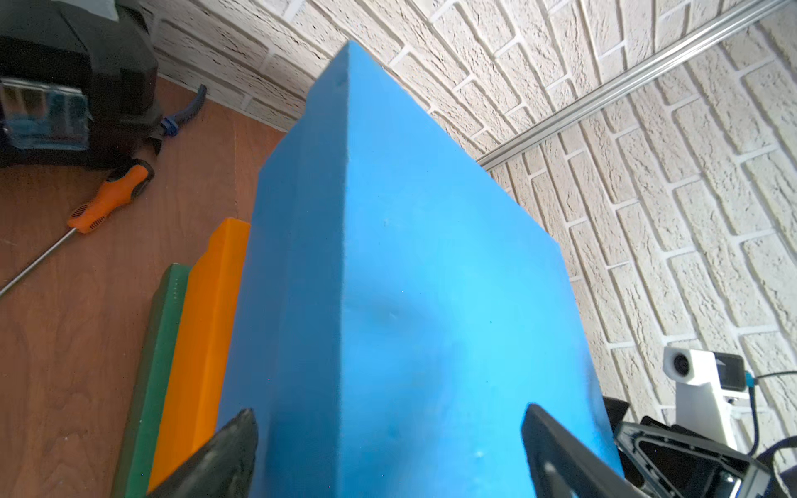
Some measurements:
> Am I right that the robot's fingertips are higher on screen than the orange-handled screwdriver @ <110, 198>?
No
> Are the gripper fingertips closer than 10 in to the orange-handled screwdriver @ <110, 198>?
No
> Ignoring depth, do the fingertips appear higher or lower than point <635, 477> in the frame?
Higher
